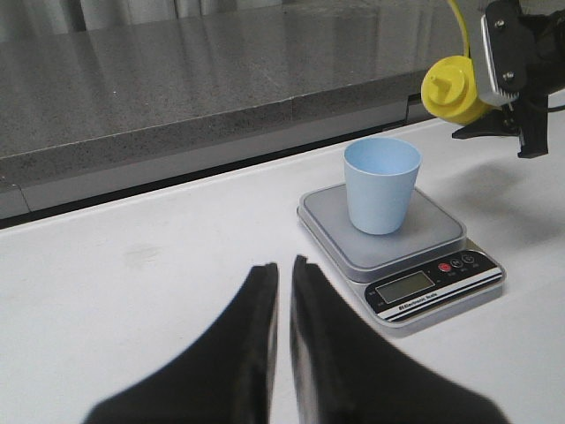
[INFO] the spot at pixel (144,388) distance from lens: 6 centimeters
[INFO] direct distance the spot at pixel (416,336)–the spot at pixel (121,251): 34 centimeters
[INFO] closest between the spot at pixel (121,251) and the spot at pixel (388,382): The spot at pixel (388,382)
[INFO] viewer distance to the spot at pixel (293,308): 12 centimeters
